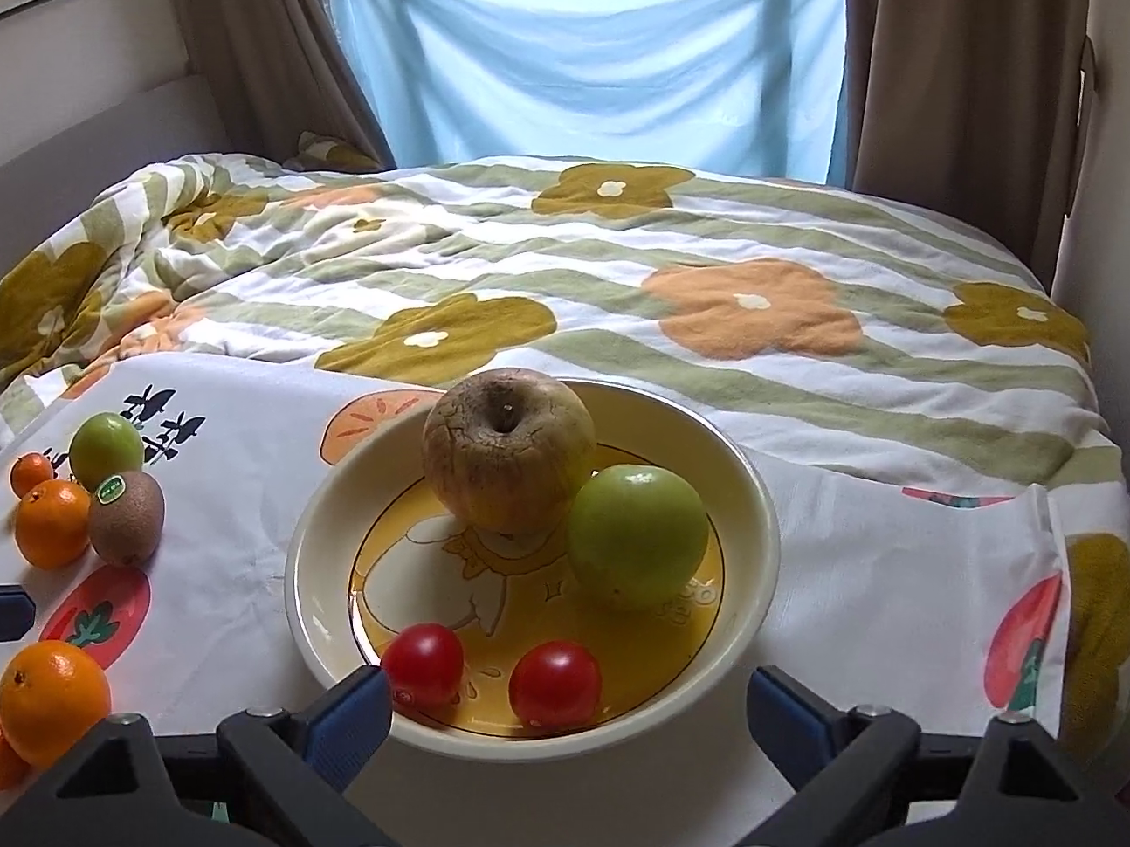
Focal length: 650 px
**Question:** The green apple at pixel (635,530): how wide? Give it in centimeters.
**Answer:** Around 5.2 cm.

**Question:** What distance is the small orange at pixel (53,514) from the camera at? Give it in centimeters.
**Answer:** Around 29.3 cm.

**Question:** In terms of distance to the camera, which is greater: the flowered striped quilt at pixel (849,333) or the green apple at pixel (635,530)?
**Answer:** The flowered striped quilt.

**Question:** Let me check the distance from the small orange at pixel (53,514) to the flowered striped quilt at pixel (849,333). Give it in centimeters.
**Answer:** Around 80.7 cm.

